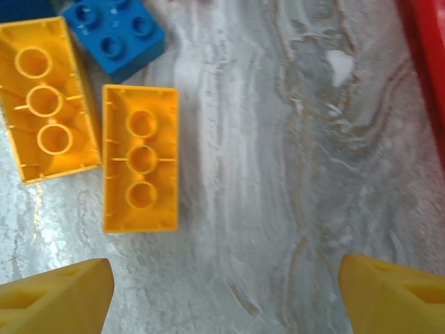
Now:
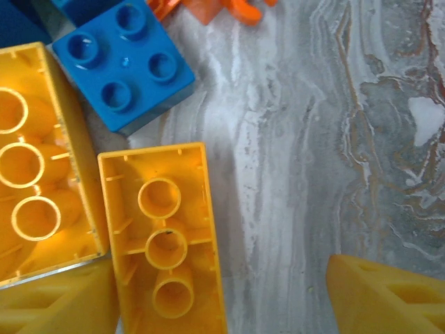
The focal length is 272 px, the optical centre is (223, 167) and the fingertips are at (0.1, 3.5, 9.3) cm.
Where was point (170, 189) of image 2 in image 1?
[149, 120]
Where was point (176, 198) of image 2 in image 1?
[154, 125]
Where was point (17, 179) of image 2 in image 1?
[42, 110]
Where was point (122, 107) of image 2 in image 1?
[115, 54]
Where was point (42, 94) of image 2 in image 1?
[61, 54]
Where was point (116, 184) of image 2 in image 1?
[112, 111]
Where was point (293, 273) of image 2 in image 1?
[249, 183]
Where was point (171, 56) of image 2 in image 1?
[147, 18]
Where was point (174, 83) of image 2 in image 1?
[151, 38]
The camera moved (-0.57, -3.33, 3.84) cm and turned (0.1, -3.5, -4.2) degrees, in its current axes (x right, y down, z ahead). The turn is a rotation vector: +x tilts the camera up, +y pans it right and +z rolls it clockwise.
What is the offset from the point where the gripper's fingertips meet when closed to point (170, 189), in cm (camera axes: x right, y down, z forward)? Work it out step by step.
Same point in image 1: (149, 120)
Lens distortion: small
Corrected for the turn = (149, 120) rotated by (-0.1, 3.5, 4.2) degrees = (170, 117)
Shift in y = 117 - 189 = -72 px
Pixels from centre = 117 - 167 = -50 px
Depth = (focal length * move down - pixels from centre * move ahead) / shift = (272 * (-3.33) - (-50) * 3.84) / (-72) = (-905.76 - (-192)) / (-72) = -713.76 / (-72) = 9.9 cm
Right of the camera = (x - centre x) * depth / focal length = (170 - 223) * 9.9 / 272 = -1.9 cm
Down from the camera = (y - centre y) * depth / focal length = (189 - 167) * 9.9 / 272 = 0.8 cm
From the fingertips = (right, down, depth) - fingertips = (-1.9, 0.8, 9.9) - (0.1, 3.5, 9.3) = (-2.0, -2.7, 0.6) cm
Would closing now pinch that exact spot? no
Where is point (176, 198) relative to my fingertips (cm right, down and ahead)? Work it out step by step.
Same point in image 1: (154, 125)
Lens distortion: small
Corrected for the turn = (154, 125) rotated by (-0.1, 3.5, 4.2) degrees = (175, 122)
Shift in y = 122 - 198 = -76 px
Pixels from centre = 122 - 167 = -45 px
Depth = (focal length * move down - pixels from centre * move ahead) / shift = (272 * (-3.33) - (-45) * 3.84) / (-76) = (-905.76 - (-172.8)) / (-76) = -732.96 / (-76) = 9.6 cm
Right of the camera = (x - centre x) * depth / focal length = (176 - 223) * 9.6 / 272 = -1.7 cm
Down from the camera = (y - centre y) * depth / focal length = (198 - 167) * 9.6 / 272 = 1.1 cm
From the fingertips = (right, down, depth) - fingertips = (-1.7, 1.1, 9.6) - (0.1, 3.5, 9.3) = (-1.8, -2.4, 0.3) cm
Would closing now pinch that exact spot? no
